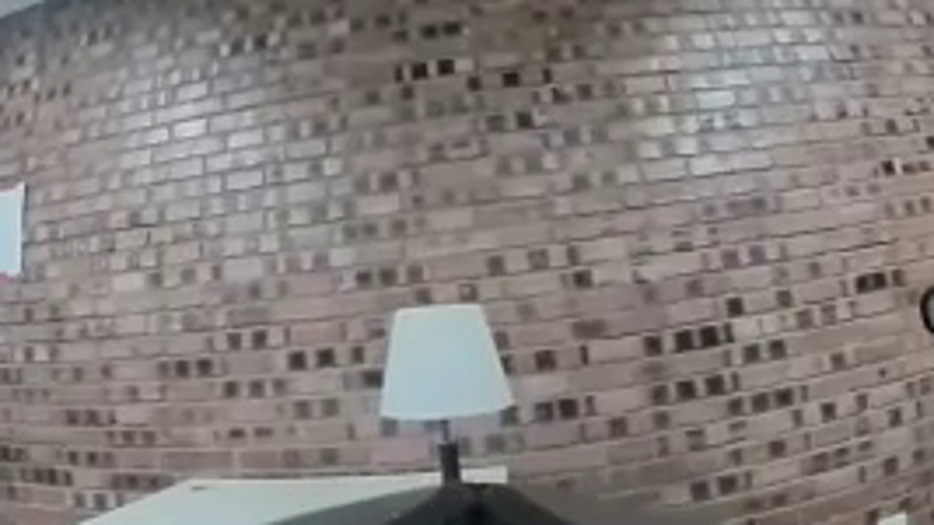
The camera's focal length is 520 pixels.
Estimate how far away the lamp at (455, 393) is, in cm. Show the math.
Physical size ~ 19.5 cm
Edge pixels: (383, 393), (508, 393)
Size in the image = 508 - 383 = 125 px
Distance = focal length * physical size / size in the image = 520 * 19.5 / 125 = 81.1 cm
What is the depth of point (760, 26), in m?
1.38
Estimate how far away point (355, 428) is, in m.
1.21
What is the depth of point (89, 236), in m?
1.35
